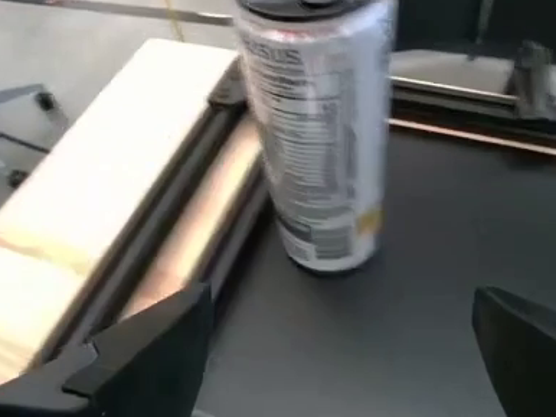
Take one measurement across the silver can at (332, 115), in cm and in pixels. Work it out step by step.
True size ≈ 5.3 cm
Edges: (255, 115), (388, 115)
Size in the image = 388 − 255 = 133 px
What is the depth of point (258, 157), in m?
0.300
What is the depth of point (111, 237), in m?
0.297
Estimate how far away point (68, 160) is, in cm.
33.7
